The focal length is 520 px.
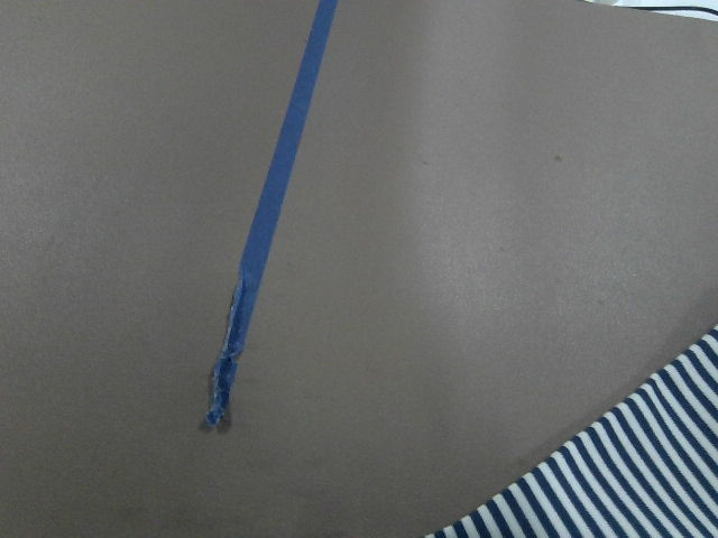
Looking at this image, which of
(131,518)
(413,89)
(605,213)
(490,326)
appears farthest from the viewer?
(413,89)

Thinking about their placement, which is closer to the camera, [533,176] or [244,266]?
[244,266]

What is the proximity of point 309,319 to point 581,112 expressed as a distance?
6.61 inches

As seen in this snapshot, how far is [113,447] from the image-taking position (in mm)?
173

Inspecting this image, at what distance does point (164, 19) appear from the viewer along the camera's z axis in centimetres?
27.3

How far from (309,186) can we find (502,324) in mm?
99

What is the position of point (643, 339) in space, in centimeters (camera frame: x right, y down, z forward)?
(10.8, 2.6, 19.8)

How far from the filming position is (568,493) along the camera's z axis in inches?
6.65

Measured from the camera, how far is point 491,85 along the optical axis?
0.258m

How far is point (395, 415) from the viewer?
7.14 inches

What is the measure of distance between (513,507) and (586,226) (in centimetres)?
11.9

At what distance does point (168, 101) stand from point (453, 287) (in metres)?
0.159

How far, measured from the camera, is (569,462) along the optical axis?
17.4 centimetres

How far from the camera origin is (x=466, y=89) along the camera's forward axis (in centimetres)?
25.7

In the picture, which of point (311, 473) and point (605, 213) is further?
point (605, 213)

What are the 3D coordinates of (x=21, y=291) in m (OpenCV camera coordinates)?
(-0.128, 0.008, 0.198)

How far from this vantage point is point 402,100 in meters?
0.251

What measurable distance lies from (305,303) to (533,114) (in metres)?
0.145

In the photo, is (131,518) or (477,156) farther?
(477,156)

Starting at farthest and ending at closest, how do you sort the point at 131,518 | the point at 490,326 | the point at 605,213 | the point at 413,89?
1. the point at 413,89
2. the point at 605,213
3. the point at 490,326
4. the point at 131,518

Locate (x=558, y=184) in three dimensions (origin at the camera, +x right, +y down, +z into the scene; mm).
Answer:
(88, -39, 231)

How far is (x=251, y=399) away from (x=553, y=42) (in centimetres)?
23.7

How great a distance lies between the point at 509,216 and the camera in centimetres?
22.2
